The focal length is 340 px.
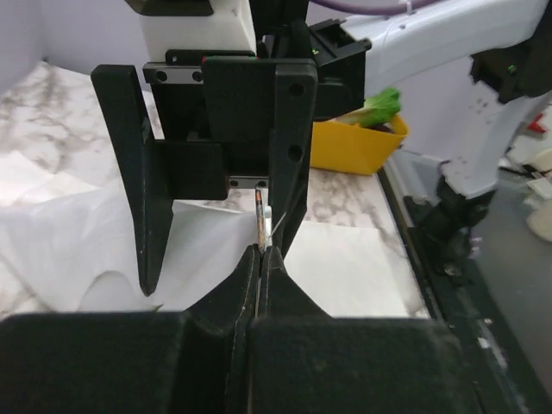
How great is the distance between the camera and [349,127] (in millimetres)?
608

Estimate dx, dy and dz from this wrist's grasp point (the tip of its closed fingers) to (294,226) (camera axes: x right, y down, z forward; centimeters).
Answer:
(1.7, -0.9, 7.8)

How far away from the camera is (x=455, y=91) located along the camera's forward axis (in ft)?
2.552

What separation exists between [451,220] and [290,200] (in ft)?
1.639

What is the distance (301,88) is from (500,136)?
389 millimetres

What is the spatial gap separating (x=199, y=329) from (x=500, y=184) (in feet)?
3.584

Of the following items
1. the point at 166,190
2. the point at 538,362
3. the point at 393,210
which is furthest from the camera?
the point at 393,210

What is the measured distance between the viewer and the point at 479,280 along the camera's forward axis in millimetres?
614

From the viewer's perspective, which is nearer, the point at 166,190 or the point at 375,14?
the point at 166,190

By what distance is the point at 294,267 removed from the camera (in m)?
0.493

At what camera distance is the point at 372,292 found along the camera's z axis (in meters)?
0.509

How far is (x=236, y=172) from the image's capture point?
0.242m

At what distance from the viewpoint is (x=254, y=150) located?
0.231 metres

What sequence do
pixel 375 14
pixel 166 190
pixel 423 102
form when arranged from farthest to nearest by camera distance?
pixel 423 102 → pixel 375 14 → pixel 166 190

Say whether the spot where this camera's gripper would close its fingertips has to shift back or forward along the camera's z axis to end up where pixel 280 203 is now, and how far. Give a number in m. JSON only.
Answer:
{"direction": "forward", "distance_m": 0.038}

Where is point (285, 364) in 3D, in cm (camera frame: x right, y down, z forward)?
(0.1, 1.4, 3.1)

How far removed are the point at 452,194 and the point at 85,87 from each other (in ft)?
2.259

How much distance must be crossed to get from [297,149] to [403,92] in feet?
2.312

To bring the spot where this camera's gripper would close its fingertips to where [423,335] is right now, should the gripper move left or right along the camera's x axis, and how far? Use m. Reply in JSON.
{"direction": "right", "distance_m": 0.020}

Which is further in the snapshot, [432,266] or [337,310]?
[432,266]

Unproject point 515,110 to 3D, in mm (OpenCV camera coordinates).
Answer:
(284, -120, 400)

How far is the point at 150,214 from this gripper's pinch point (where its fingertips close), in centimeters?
7.8

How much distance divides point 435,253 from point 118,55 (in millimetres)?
740

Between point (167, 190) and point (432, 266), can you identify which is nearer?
point (167, 190)

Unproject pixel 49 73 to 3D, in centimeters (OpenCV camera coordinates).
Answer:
(-42.8, -25.7, 62.5)

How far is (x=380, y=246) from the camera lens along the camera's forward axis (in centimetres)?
59.3

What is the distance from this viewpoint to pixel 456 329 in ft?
1.685
